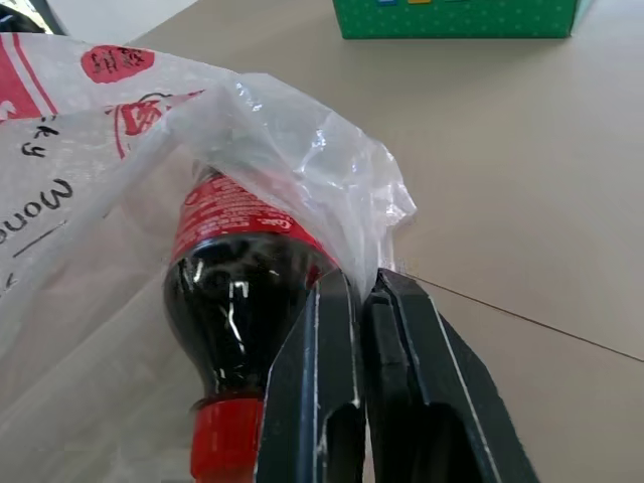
**Question:** whats closer to the camera the red label @ (x=106, y=64) or the cola bottle
**Answer:** cola bottle

**Question:** Please estimate the real-world length of the red label @ (x=106, y=64), taking its longest visible dimension. Measure in cm. Digits only.
**Answer:** 3.2

**Question:** how far apart the red label @ (x=106, y=64) and the cola bottle @ (x=245, y=266)
Measure in cm. Digits only.
**Answer:** 13.8

